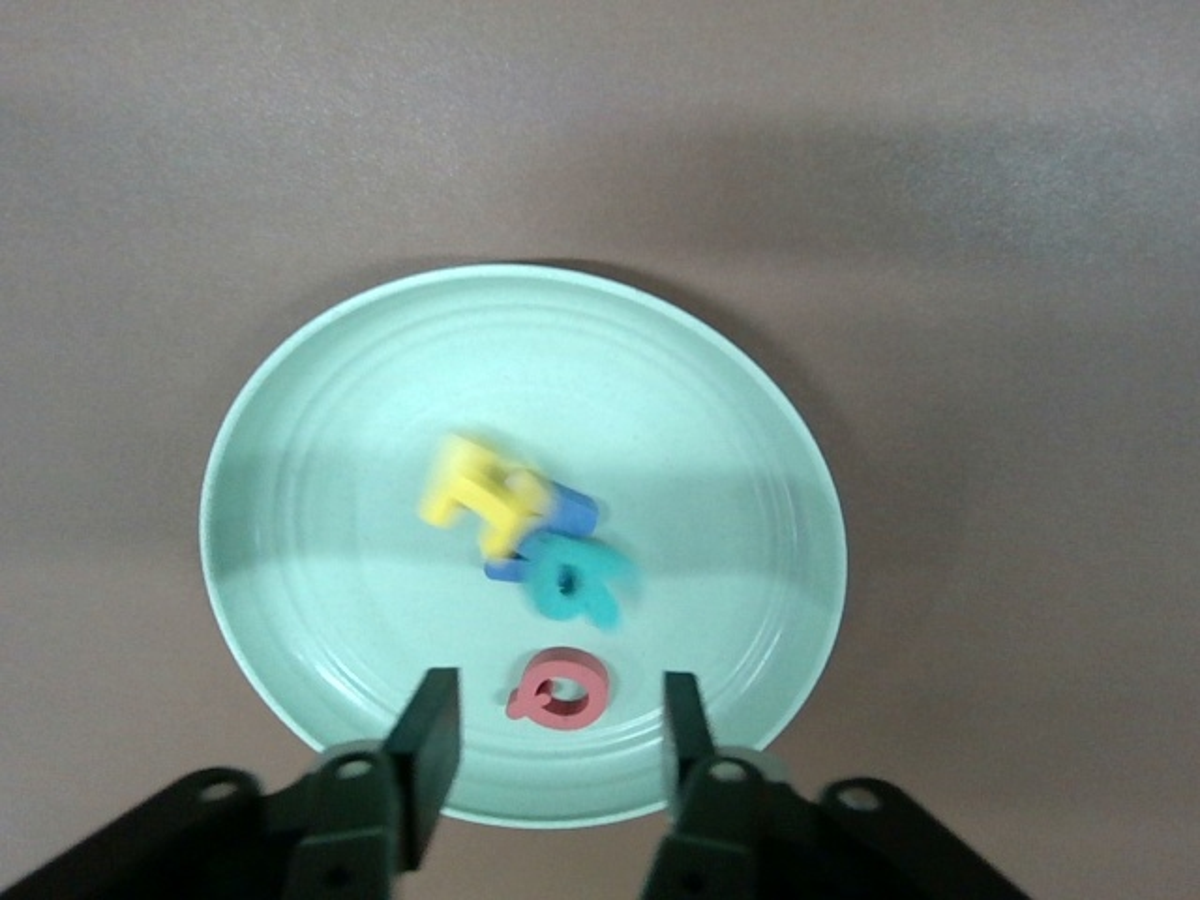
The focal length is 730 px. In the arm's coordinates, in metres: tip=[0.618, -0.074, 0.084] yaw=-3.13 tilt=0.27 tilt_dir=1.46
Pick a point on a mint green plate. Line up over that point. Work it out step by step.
Mint green plate: at (597, 383)
Where the gripper would land: (581, 563)
Offset right in the image ~ 0.007 m
Offset up in the image ~ 0.060 m
Image right, in the arm's axes = (cos(yaw), sin(yaw)) = (cos(-3.13), sin(-3.13)) = (-1.000, -0.012)
Image up, in the arm's axes = (-sin(yaw), cos(yaw)) = (0.012, -1.000)
Move = offset right * image right + offset up * image up = 0.007 * (-1.000, -0.012) + 0.060 * (0.012, -1.000) = (-0.006, -0.060) m
Target = tip + move = (0.618, -0.074) + (-0.006, -0.060) = (0.612, -0.134) m
Distance to move = sqrt((-0.006)**2 + (-0.060)**2) = 0.060 m
Lined up before the move (within 0.02 m)? 0.060 >= 0.02, so no
